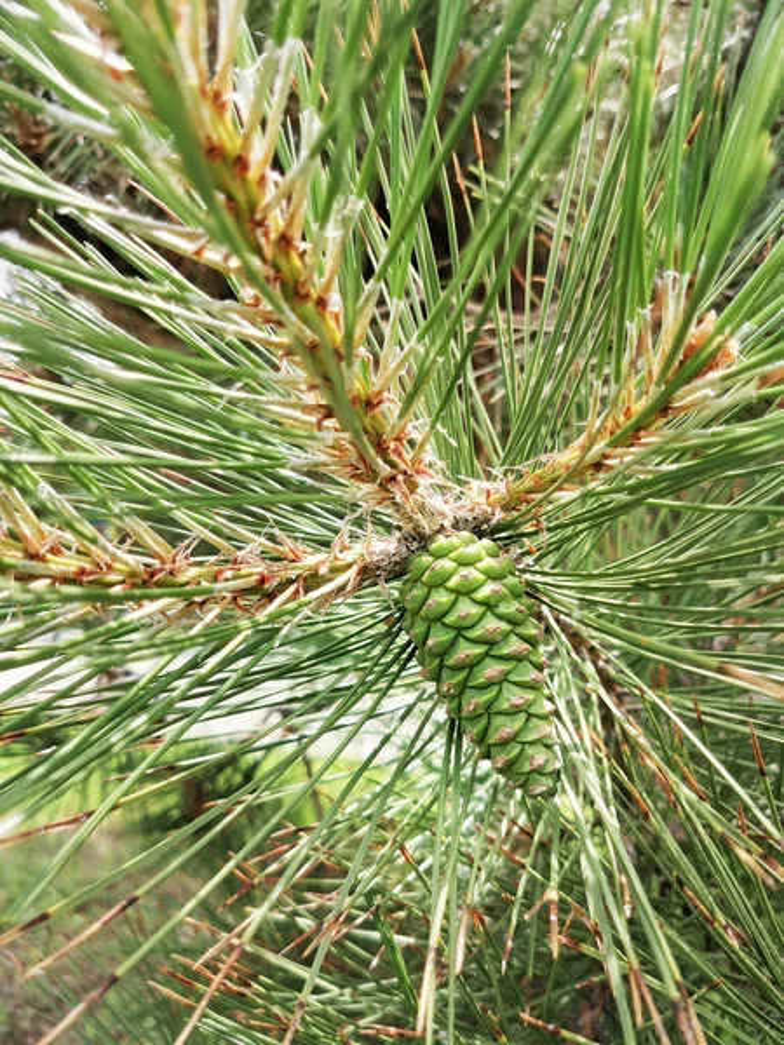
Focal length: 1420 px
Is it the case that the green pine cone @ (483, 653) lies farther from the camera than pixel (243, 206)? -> yes
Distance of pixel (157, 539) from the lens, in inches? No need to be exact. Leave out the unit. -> 12
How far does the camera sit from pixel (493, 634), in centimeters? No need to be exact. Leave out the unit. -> 31
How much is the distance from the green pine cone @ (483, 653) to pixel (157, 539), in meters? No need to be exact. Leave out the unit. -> 0.08
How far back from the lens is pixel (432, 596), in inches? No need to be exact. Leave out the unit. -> 12
